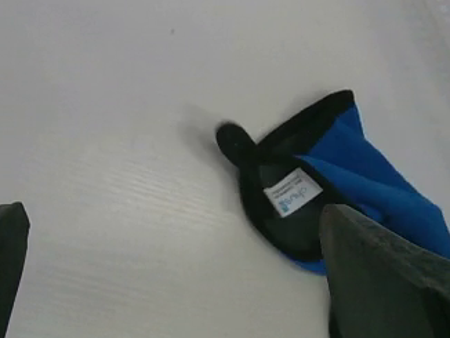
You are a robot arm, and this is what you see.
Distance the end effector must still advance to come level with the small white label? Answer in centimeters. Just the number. 12.0
